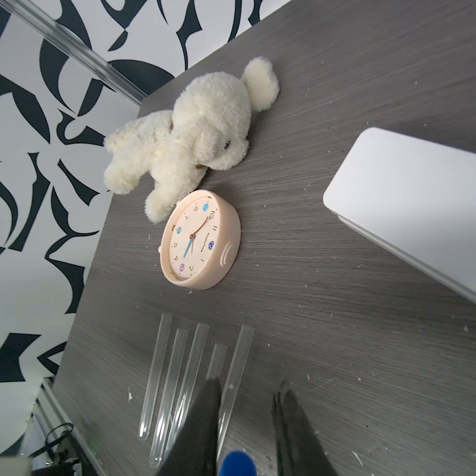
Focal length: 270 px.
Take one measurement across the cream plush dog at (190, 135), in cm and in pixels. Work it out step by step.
Actual size ~ 27.4 cm
Edge pixels: (116, 192), (274, 73)
Size in the image = sqrt((274 - 116)**2 + (192 - 73)**2) = 198 px
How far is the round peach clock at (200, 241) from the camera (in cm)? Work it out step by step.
Actual size ~ 11.4 cm
Edge pixels: (186, 287), (215, 194)
Size in the image = sqrt((215 - 186)**2 + (287 - 194)**2) = 97 px
Depth = focal length * actual size / size in the image = 270 * 11.4 / 97 = 31.7 cm
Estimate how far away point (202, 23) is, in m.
0.55
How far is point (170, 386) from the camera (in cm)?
34.1
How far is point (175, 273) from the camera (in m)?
0.36
